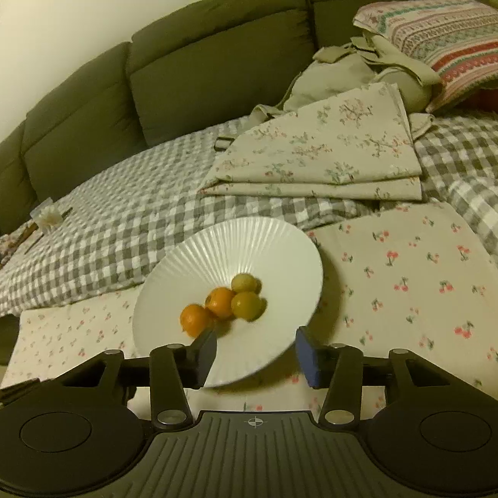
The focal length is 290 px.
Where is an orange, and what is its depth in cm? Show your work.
Position in the image: (218, 300)
Edge pixels: (218, 317), (221, 287)
Apparent size = √((221 − 218)² + (317 − 287)²) = 30 px
Real size ≈ 3.2 cm
Depth = focal length × real size ÷ apparent size = 290 × 3.2 ÷ 30 = 30.9 cm
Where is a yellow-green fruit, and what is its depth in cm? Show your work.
Position in the image: (246, 305)
Edge pixels: (232, 300), (260, 309)
Apparent size = √((260 − 232)² + (309 − 300)²) = 29 px
Real size ≈ 2.9 cm
Depth = focal length × real size ÷ apparent size = 290 × 2.9 ÷ 29 = 29.0 cm
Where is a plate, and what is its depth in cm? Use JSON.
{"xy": [271, 249], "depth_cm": 31.7}
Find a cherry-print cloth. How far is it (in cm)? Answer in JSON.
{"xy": [410, 279], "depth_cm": 24.4}
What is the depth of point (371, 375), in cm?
8.3
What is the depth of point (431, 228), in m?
0.257
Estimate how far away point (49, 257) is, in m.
0.457
